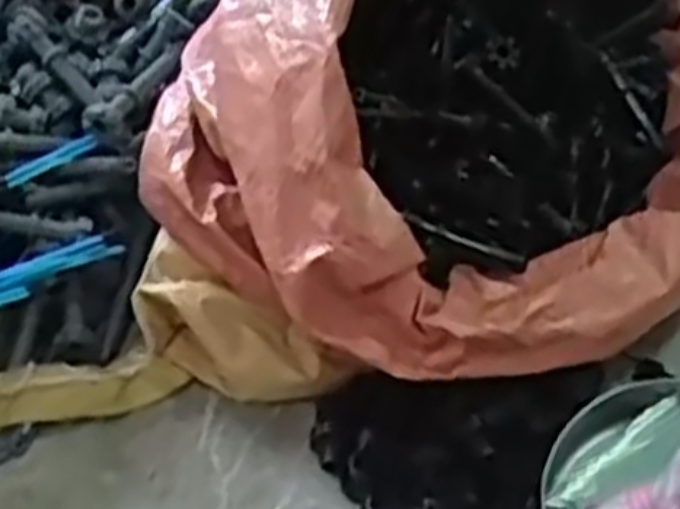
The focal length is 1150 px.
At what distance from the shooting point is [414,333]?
1.765 feet

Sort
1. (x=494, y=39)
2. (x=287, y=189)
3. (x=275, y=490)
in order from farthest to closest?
1. (x=494, y=39)
2. (x=275, y=490)
3. (x=287, y=189)

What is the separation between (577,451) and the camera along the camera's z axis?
22.61 inches

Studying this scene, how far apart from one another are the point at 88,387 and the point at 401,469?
0.17m

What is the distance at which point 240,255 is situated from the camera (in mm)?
566

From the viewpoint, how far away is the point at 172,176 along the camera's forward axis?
1.897 ft

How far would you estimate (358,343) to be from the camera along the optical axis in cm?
54.1

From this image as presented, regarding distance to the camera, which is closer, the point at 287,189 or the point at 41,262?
the point at 287,189

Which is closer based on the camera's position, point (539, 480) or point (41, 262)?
point (539, 480)

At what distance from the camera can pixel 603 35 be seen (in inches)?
26.95

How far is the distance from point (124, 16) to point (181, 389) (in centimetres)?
23.8

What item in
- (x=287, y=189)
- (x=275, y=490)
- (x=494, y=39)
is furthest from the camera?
(x=494, y=39)

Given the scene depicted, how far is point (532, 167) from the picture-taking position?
629 mm

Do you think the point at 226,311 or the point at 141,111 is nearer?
the point at 226,311

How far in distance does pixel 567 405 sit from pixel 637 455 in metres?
0.04

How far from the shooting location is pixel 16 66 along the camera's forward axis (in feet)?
2.25

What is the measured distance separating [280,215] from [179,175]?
7.8cm

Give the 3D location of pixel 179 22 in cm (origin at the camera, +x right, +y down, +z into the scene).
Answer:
(-9.2, -13.4, 68.0)

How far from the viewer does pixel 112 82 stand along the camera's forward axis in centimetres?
67.3

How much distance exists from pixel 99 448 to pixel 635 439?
274 mm

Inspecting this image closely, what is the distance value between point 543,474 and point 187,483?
0.579 feet

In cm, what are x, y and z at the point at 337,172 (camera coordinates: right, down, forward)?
(-0.1, -3.6, 50.8)

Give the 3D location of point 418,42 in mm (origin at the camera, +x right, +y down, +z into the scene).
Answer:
(44, -118, 647)
